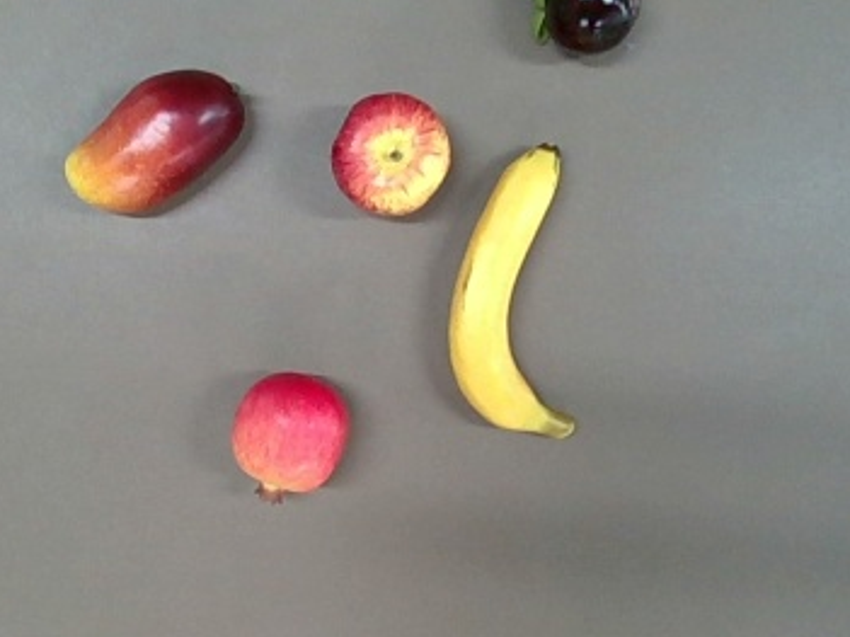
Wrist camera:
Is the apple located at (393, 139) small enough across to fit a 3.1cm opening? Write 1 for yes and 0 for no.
0

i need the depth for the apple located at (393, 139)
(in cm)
56cm

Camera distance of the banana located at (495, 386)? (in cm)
61cm

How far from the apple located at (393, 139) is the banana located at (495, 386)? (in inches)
7in

